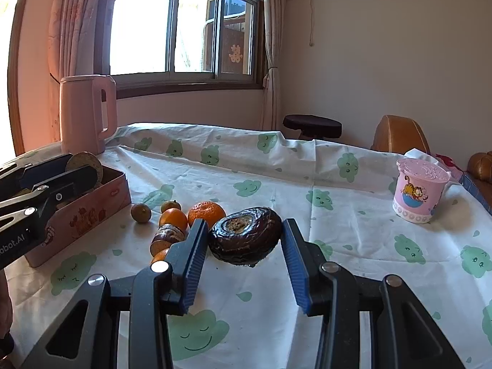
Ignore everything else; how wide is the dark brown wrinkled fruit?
approx. 3.7 cm
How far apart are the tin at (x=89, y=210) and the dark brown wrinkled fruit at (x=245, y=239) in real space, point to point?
approx. 23.8 cm
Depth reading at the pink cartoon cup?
approx. 25.4 cm
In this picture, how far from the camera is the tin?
approx. 23.2 cm
